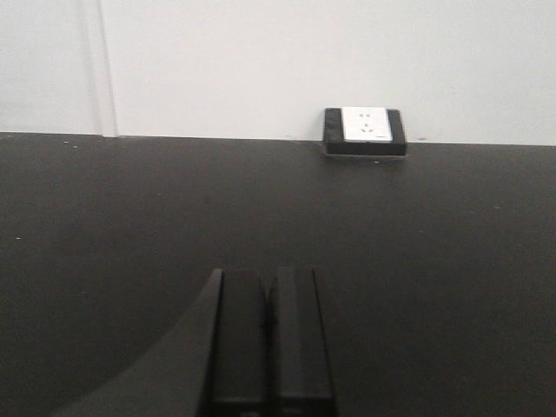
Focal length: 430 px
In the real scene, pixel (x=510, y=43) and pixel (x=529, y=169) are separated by 24.2 cm, point to point.
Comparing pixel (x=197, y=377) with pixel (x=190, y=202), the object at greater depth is pixel (x=190, y=202).
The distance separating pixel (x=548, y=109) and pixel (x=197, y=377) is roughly 99.1 cm.
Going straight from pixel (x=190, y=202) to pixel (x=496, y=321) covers 39.1 cm.
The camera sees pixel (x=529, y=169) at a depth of 75.2 cm.
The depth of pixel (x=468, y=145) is 88.8 cm.
